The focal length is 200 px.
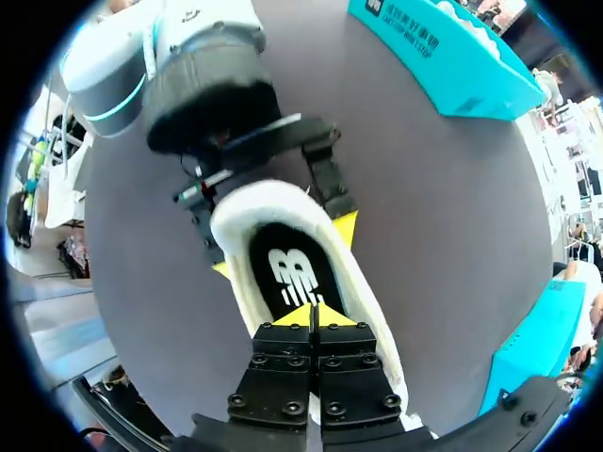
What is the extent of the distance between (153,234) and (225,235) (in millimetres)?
191

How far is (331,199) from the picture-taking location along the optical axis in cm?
13.6

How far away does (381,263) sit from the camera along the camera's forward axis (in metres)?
0.191

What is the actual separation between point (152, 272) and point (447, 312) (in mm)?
366

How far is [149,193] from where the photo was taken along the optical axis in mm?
186

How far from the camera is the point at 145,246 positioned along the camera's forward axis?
0.593 ft

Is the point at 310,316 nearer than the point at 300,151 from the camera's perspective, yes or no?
Yes

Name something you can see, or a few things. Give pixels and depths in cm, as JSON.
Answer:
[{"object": "black insole", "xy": [294, 275], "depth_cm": 14.8}]

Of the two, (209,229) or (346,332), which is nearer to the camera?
(346,332)

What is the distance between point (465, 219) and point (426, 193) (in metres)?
0.071

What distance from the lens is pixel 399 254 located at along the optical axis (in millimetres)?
193

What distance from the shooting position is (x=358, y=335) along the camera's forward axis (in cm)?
7.9

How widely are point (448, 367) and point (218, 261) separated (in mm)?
318

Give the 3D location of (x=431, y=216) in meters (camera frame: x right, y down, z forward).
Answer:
(0.133, -0.018, 0.198)

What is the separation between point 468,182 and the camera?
0.670ft

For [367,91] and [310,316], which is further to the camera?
[367,91]

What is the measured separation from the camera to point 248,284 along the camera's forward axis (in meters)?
0.110

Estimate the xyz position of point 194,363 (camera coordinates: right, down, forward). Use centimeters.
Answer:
(-15.1, 16.4, 17.2)
